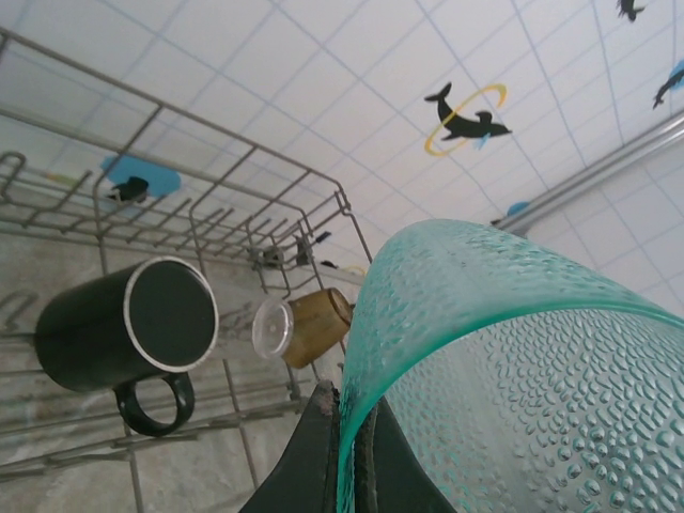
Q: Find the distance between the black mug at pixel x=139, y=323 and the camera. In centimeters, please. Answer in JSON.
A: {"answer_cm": 25.7}
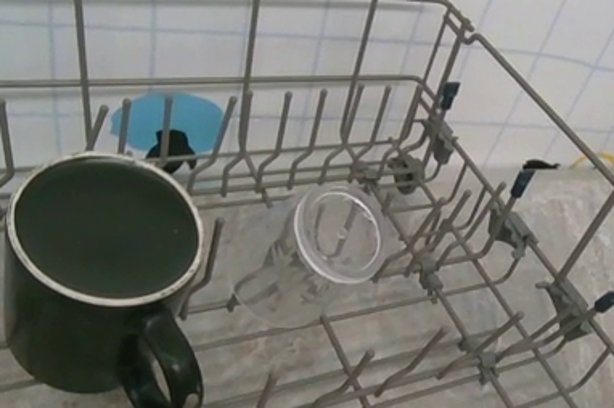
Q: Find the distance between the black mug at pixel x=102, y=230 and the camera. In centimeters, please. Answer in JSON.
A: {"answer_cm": 27.0}
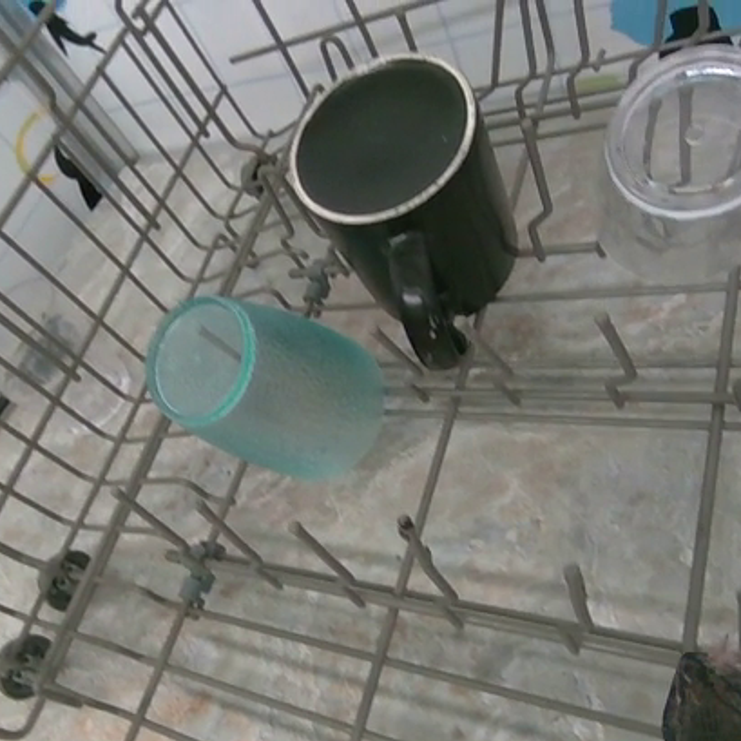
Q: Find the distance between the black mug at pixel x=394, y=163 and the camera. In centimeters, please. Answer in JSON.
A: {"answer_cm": 28.2}
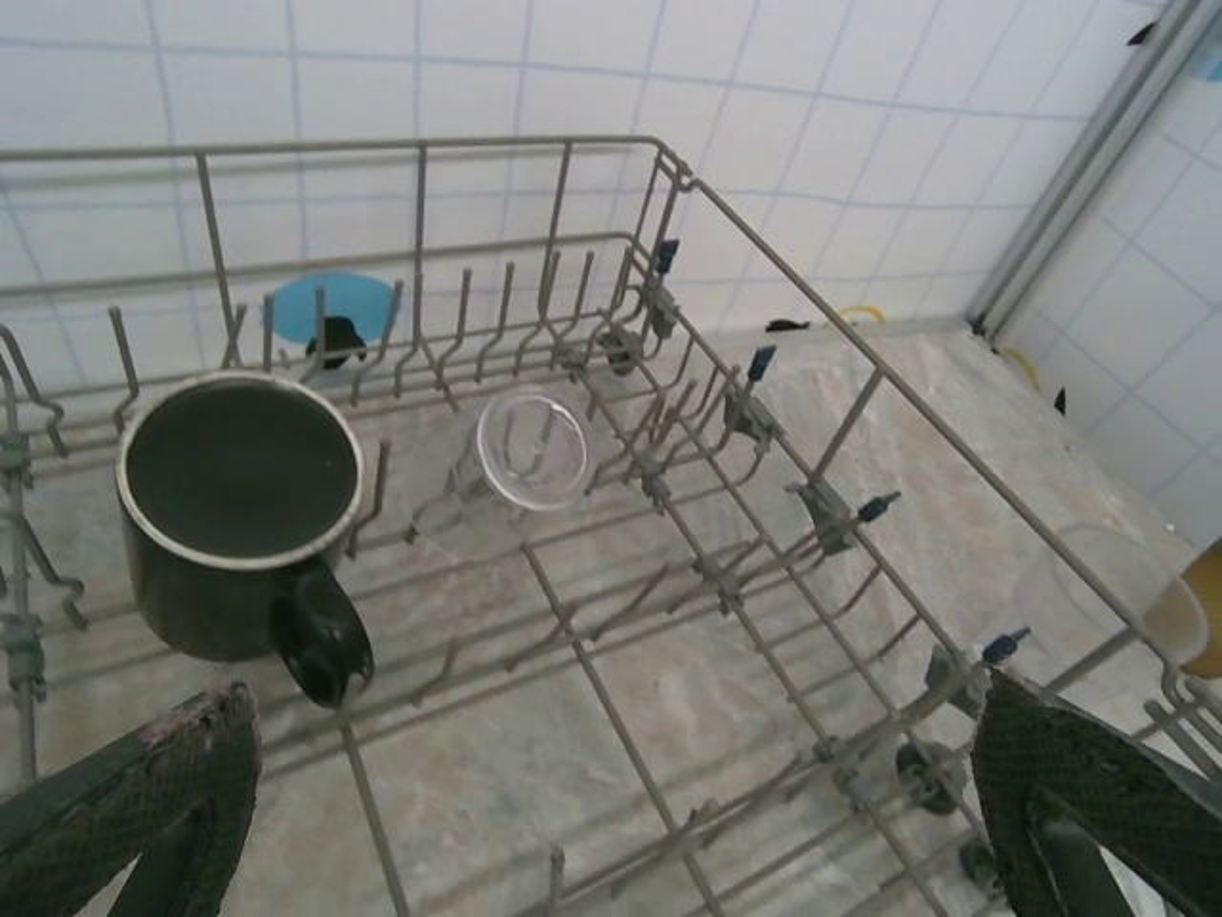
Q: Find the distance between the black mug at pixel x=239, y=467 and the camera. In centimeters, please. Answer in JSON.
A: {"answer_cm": 26.1}
